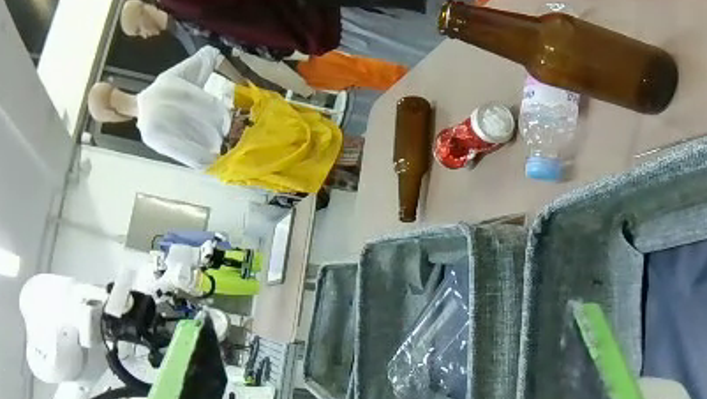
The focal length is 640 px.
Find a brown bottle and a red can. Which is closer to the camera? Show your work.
Brown bottle: pixel (570, 53), depth ≈ 43.0 cm
Red can: pixel (487, 129), depth ≈ 69.2 cm
Depths: 43.0 < 69.2
Closer: brown bottle
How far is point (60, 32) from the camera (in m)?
4.15
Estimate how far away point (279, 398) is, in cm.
249.4
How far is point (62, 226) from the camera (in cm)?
446.0
